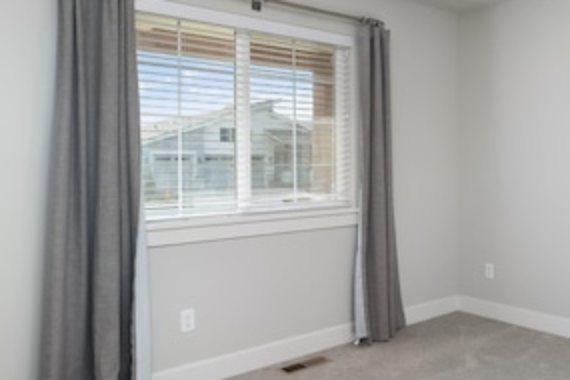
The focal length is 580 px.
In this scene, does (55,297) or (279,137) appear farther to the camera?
(279,137)

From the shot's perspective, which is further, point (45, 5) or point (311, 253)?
point (311, 253)

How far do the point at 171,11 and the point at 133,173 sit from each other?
0.90 m

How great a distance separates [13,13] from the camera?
2.92 metres

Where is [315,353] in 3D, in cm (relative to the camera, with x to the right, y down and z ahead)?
(22, 105, 385)

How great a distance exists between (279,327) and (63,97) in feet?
5.91

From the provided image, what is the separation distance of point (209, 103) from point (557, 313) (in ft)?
8.98

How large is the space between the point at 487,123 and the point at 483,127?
5 centimetres

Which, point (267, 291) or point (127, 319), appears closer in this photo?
point (127, 319)

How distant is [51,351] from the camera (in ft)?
9.62

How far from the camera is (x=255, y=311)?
365 centimetres

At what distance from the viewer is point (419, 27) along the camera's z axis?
4320mm

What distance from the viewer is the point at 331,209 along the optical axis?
3940mm

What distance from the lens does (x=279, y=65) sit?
3.72m

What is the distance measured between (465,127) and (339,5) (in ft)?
4.81

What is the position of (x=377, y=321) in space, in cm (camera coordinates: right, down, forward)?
(65, 89, 398)

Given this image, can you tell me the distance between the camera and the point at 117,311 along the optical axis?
304 centimetres

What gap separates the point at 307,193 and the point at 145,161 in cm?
108

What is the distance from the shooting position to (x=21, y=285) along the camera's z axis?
2983 mm

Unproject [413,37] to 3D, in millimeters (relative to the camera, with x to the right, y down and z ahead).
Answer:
(981, -1168, 4285)

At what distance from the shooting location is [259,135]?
3.66 m
